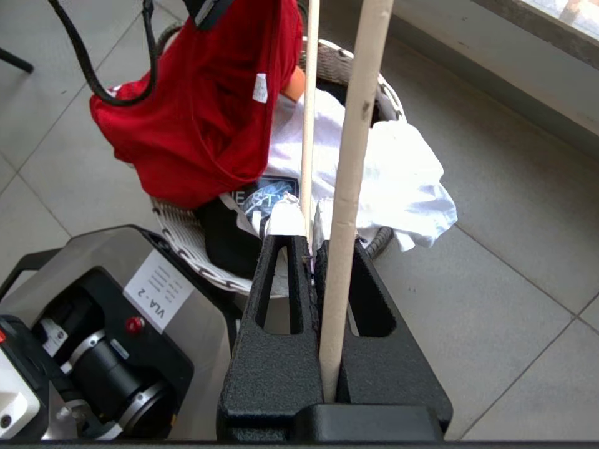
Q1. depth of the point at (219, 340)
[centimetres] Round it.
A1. 60 cm

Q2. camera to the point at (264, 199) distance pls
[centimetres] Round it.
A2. 51 cm

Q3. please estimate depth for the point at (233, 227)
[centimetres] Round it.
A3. 55 cm

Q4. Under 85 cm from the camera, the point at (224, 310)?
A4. yes

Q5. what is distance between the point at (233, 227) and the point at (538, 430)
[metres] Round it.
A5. 0.61 m

